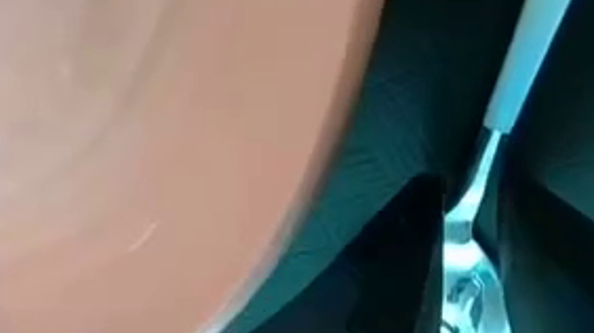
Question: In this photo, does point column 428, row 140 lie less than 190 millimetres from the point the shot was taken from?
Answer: Yes

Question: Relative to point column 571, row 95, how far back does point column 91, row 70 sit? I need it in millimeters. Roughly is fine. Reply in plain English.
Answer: Roughly 22 millimetres.

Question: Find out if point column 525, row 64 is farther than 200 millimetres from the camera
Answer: No

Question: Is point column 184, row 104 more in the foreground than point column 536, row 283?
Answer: No

